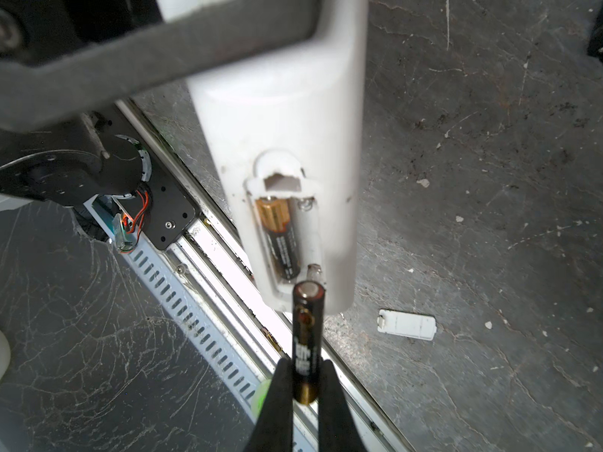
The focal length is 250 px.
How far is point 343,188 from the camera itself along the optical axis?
0.079 metres

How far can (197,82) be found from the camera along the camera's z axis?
0.217ft

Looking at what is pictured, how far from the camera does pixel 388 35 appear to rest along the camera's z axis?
0.267 meters

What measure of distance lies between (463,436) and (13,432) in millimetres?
617

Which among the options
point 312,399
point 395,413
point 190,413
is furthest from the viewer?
point 190,413

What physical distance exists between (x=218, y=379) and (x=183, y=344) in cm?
6.1

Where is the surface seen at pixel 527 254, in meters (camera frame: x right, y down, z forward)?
(0.237, 0.028, 0.259)

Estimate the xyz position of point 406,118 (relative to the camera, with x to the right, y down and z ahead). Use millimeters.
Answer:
(112, -108, 269)

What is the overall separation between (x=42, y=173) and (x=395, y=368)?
0.369m

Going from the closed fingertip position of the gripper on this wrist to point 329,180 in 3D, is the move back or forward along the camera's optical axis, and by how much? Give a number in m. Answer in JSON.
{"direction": "back", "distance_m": 0.017}

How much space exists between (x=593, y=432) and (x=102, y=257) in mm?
599

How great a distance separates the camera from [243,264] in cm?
31.4

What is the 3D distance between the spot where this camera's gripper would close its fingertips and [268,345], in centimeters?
23.5

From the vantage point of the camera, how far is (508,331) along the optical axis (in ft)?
0.876

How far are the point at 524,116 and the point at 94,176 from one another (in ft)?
1.361

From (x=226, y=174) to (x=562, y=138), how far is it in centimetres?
33.6

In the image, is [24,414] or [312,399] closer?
[312,399]

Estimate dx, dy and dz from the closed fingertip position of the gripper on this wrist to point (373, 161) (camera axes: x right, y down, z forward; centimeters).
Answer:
(7.8, -11.7, 18.3)

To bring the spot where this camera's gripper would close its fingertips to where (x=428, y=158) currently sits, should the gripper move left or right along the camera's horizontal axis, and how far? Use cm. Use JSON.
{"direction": "right", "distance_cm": 13.4}

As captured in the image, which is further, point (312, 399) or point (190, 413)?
point (190, 413)

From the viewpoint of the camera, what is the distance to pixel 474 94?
257 millimetres

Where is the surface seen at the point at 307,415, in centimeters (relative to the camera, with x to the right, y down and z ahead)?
(0.2, 4.6, 6.5)

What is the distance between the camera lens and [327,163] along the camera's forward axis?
0.242 feet

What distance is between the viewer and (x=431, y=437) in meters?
0.287

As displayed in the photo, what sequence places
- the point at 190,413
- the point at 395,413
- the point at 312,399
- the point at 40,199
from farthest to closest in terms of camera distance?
the point at 190,413
the point at 395,413
the point at 40,199
the point at 312,399

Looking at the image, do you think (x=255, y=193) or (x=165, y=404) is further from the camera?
(x=165, y=404)

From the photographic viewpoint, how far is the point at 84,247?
33.9 centimetres
